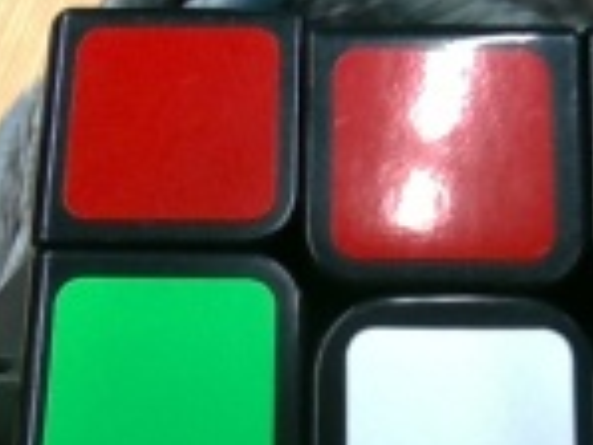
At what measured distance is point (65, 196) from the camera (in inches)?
3.02

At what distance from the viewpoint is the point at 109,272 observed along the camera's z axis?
2.94 inches

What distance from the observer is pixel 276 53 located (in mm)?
77

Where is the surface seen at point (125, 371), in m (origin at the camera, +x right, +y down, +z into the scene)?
(-0.014, 0.013, 0.073)

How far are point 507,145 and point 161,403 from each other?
36 mm

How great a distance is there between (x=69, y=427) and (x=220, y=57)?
1.35 inches

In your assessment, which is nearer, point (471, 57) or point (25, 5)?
point (471, 57)

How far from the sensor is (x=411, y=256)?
0.073 m

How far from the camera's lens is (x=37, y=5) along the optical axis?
0.307 metres

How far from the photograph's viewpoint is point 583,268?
0.073 metres

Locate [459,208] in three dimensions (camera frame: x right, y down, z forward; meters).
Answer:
(0.014, -0.001, 0.073)

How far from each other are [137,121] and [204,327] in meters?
0.019

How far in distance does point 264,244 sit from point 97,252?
0.047 feet

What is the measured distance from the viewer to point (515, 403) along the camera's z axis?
2.76 inches

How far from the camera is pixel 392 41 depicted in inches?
3.02

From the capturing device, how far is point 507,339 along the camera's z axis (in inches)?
2.80

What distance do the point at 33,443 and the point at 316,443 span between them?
0.078 ft

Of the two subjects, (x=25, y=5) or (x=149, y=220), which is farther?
(x=25, y=5)

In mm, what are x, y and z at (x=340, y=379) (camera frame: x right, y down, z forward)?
(4, 13, 71)

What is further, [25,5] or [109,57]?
[25,5]

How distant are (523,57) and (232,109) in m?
0.025
